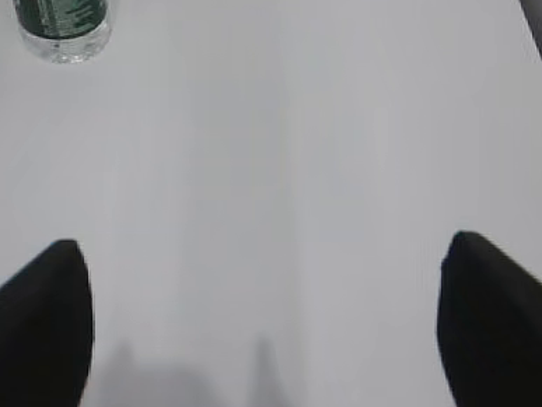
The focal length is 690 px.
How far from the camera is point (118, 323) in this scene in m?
0.359

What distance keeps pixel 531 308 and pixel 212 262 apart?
29.1 centimetres

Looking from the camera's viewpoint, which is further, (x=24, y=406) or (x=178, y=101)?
(x=178, y=101)

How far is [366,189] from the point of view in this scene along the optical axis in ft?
1.334

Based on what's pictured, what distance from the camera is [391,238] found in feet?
1.288

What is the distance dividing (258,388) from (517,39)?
1.012ft

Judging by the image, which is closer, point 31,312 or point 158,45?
point 31,312

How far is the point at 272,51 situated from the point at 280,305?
181 millimetres

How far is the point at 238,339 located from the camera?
1.187 feet

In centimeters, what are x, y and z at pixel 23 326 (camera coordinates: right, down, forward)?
(-3.2, 1.6, 9.2)

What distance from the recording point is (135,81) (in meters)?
0.432

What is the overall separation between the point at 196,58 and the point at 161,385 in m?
0.210

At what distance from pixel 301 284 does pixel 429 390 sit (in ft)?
0.274

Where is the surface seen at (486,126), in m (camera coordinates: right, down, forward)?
(0.140, -0.050, 0.442)

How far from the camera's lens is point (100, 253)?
37.5 centimetres

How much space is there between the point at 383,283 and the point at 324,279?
3.2cm

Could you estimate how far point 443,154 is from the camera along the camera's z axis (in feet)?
1.397

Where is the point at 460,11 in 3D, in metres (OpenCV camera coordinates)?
(0.139, -0.141, 0.496)

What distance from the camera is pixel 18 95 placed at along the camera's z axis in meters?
0.417

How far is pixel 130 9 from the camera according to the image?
18.34 inches

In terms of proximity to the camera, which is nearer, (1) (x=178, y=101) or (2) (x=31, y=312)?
(2) (x=31, y=312)
